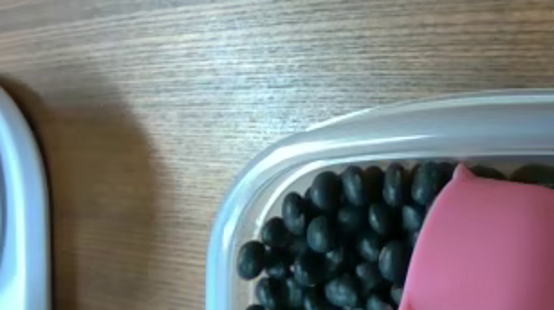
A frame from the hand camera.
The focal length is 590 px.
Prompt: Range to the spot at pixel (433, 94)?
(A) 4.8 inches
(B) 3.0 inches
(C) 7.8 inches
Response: C

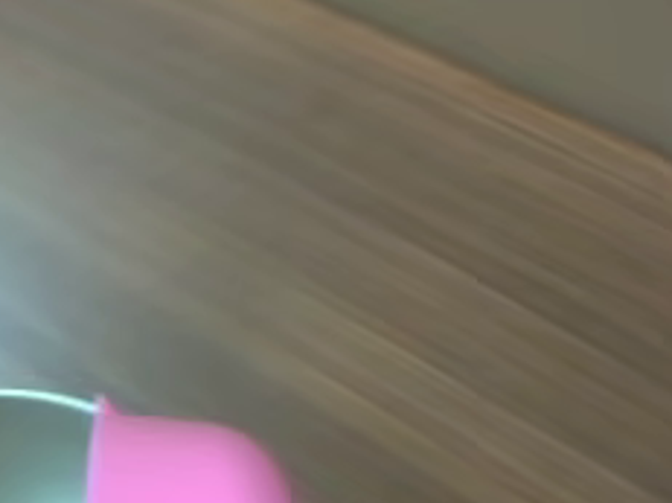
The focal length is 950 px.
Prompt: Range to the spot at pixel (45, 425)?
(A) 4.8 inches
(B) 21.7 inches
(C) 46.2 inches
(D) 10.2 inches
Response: D

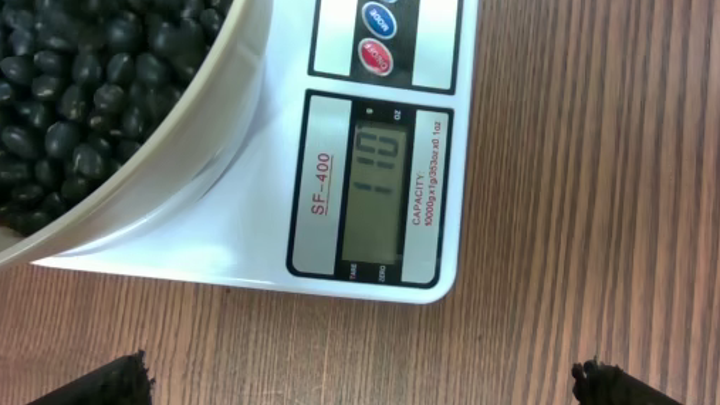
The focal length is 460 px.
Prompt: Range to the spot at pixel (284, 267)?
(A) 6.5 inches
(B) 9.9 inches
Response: A

